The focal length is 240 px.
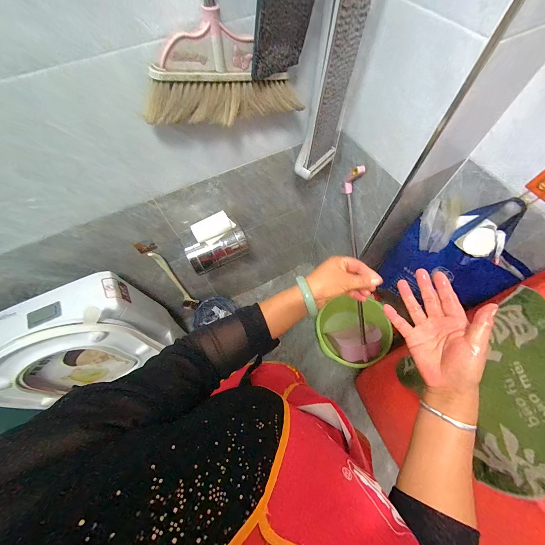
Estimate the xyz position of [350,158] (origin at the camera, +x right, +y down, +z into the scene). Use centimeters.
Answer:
(25.2, -36.9, 78.5)

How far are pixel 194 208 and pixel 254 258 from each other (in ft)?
1.488

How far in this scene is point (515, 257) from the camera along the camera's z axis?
68.6 cm

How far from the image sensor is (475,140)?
651 millimetres

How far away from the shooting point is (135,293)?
2.950 ft

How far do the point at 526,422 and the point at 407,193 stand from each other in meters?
0.560

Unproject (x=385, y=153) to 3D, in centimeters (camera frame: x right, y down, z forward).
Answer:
(31.0, -32.7, 66.8)

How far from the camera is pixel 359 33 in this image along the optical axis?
1.595 ft

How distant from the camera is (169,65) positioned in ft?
1.397

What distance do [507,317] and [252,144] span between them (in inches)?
27.86

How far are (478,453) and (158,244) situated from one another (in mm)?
921

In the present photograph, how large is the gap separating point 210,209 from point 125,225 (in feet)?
0.816

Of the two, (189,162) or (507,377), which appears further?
(189,162)

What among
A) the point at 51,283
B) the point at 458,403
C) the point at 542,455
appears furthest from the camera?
the point at 51,283

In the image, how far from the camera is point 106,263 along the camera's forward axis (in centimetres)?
75.2

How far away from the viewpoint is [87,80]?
1.422 ft

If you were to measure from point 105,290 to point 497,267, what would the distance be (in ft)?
3.621

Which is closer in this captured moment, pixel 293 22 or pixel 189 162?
pixel 293 22

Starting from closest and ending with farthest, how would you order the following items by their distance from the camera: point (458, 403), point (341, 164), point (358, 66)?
point (458, 403) < point (358, 66) < point (341, 164)

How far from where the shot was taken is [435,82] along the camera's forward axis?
0.480 metres

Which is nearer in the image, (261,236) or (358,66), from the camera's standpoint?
(358,66)

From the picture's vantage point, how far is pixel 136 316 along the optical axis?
92.7cm

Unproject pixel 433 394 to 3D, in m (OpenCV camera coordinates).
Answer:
(0.208, 0.158, 0.314)
